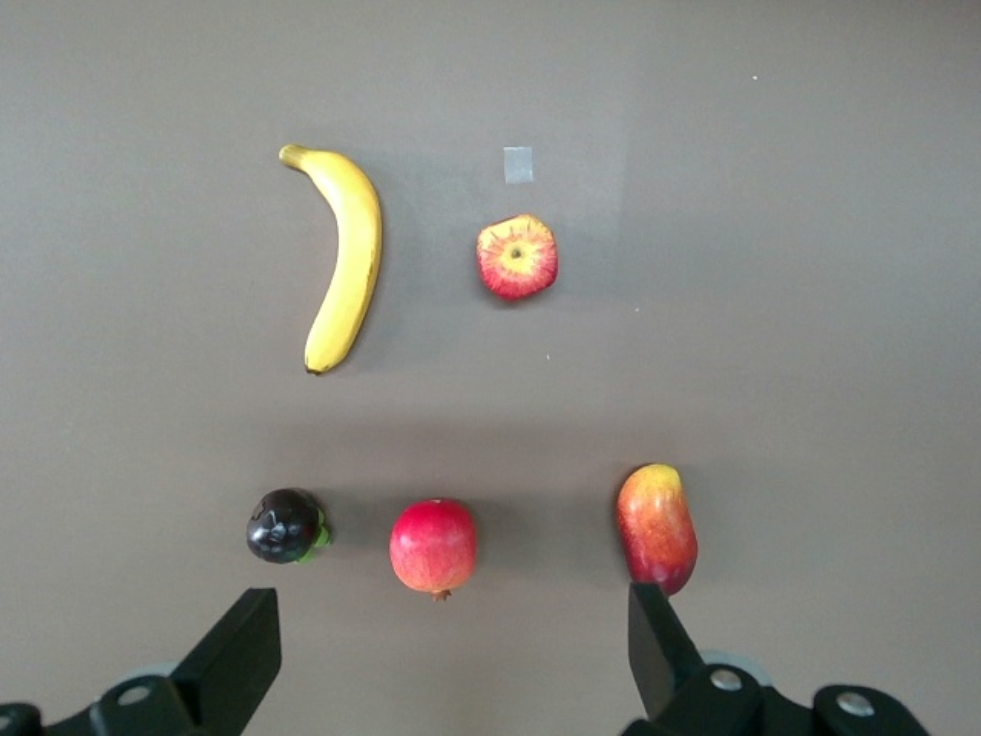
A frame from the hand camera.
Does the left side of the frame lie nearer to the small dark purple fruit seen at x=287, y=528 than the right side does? Yes
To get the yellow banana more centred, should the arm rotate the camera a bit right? No
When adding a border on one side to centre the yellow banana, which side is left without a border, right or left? Right
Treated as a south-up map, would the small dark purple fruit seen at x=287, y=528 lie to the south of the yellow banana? No
